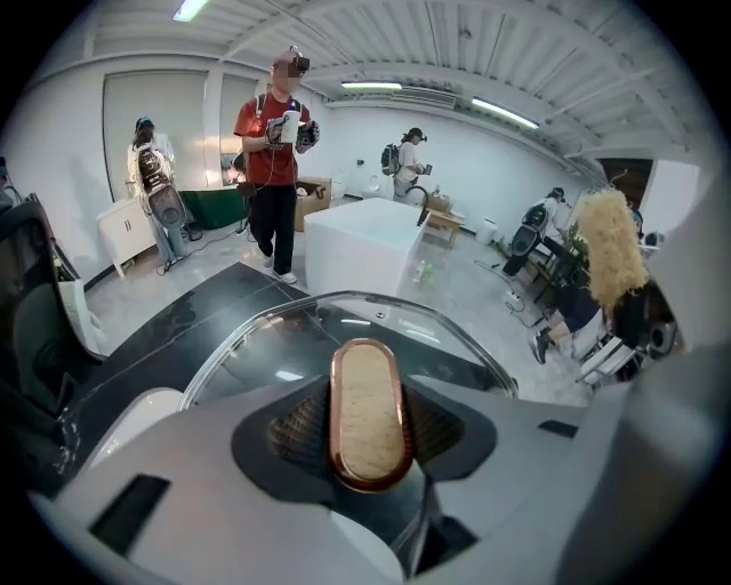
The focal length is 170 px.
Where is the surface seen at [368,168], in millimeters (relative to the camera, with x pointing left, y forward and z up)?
(-102, 3634, 2892)

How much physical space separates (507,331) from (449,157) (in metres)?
3.634

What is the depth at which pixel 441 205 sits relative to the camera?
10.344 ft

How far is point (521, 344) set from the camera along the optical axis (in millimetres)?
1203

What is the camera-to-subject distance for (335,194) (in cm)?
392.1

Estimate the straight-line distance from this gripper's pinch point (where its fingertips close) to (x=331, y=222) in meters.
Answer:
1.045

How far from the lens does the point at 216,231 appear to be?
1.912 m

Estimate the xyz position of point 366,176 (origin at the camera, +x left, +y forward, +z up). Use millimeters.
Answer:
(-48, 3756, 2743)

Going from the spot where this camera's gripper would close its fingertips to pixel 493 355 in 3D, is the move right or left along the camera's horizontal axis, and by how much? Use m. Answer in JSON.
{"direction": "right", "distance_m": 0.986}

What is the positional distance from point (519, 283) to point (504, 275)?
277 millimetres

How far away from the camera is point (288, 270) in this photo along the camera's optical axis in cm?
139.8

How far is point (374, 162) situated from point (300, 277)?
11.866 ft

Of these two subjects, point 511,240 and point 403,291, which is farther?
point 511,240

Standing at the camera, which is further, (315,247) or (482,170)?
(482,170)

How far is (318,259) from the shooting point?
1169 mm

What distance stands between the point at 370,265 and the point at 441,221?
2.140 meters

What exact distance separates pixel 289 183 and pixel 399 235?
2.889 feet

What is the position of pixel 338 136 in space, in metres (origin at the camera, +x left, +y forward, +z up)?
(0.627, 3.399, 3.765)

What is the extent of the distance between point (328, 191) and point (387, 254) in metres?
1.932

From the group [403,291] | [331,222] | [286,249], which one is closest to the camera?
[331,222]

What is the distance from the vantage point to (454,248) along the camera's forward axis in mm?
2682

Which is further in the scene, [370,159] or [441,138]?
[370,159]

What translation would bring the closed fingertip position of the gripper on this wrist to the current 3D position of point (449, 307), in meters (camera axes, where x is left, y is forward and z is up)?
(-0.764, 1.349, -0.119)

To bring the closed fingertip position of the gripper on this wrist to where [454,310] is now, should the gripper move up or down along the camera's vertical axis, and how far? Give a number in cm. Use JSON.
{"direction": "down", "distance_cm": 13.9}

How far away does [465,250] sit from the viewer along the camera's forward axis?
269.5 cm

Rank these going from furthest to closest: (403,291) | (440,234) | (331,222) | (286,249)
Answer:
(440,234)
(403,291)
(286,249)
(331,222)

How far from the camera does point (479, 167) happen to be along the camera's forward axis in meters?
2.791
